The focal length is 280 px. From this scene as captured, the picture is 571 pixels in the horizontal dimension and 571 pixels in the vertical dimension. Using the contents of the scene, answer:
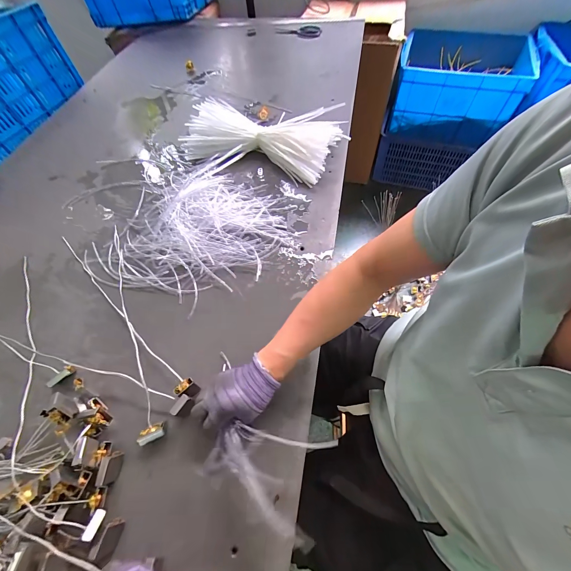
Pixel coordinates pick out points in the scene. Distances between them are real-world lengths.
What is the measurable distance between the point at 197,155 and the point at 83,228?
0.348 metres

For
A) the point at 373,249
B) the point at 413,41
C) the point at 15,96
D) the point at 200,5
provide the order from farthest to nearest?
the point at 200,5 > the point at 413,41 > the point at 15,96 > the point at 373,249

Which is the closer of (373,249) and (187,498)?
(373,249)

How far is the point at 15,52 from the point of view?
36.38 inches

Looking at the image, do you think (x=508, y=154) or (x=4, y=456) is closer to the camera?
(x=508, y=154)

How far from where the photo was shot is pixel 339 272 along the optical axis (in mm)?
395

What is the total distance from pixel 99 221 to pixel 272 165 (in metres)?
0.459

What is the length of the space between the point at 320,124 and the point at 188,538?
0.845 metres

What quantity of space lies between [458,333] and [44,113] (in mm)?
1453

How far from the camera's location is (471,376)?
23.5cm

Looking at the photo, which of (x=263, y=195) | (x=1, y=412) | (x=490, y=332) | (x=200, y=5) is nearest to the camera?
(x=490, y=332)

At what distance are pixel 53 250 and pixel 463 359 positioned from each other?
0.801 metres

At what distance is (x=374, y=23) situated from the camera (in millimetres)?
1298

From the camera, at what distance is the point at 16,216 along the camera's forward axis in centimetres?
72.3

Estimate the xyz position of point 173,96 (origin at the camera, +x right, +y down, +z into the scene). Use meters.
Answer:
(-0.401, -0.675, 1.016)

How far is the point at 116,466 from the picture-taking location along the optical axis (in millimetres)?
418

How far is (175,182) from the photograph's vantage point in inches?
27.77

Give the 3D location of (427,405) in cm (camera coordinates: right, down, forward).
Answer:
(14.5, 12.2, 29.0)

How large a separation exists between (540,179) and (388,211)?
92.5 centimetres

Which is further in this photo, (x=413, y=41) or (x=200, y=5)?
(x=200, y=5)

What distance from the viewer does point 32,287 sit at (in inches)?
23.64

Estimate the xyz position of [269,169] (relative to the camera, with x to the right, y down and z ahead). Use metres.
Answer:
(-0.042, -0.310, 0.756)

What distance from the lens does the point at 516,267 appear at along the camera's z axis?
19.5 centimetres
